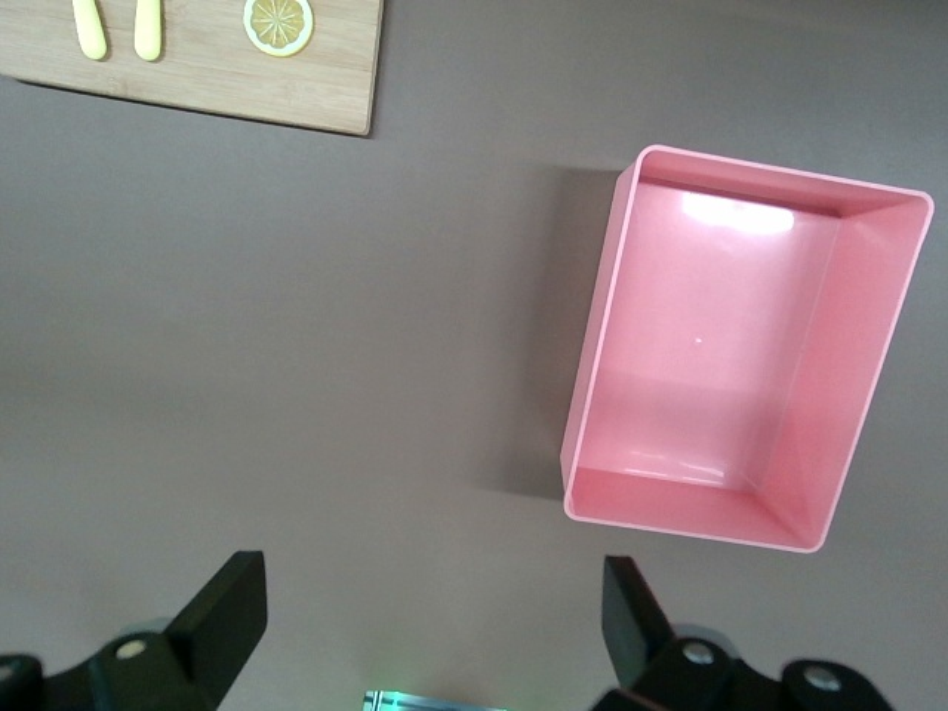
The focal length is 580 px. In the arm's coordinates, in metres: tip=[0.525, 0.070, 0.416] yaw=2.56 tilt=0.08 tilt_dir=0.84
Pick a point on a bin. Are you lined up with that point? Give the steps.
Bin: at (593, 369)
Going straight down, the gripper lands at: (467, 335)
Error right in the picture: about 0.108 m
Error up in the picture: about -0.017 m
Picture right, in the arm's axes = (cos(yaw), sin(yaw)) = (cos(2.56), sin(2.56)) = (-0.836, 0.549)
Picture up, in the arm's axes = (-sin(yaw), cos(yaw)) = (-0.549, -0.836)
Move = error right * picture right + error up * picture up = 0.108 * (-0.836, 0.549) + (-0.017) * (-0.549, -0.836) = (-0.081, 0.074) m
New position = tip + move = (0.525, 0.070) + (-0.081, 0.074) = (0.444, 0.144) m
Distance to move = sqrt((-0.081)^2 + 0.074^2) = 0.110 m
Lined up (within 0.02 m)? 0.110 >= 0.02, so no
